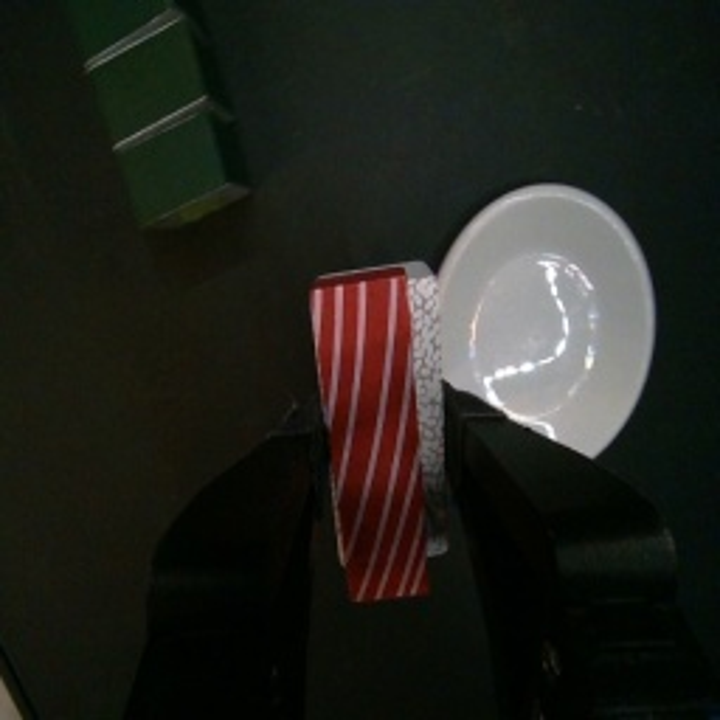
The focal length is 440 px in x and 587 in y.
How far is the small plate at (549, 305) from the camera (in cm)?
23.6
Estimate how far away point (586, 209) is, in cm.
22.9
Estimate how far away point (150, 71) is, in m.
0.198
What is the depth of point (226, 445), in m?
0.262
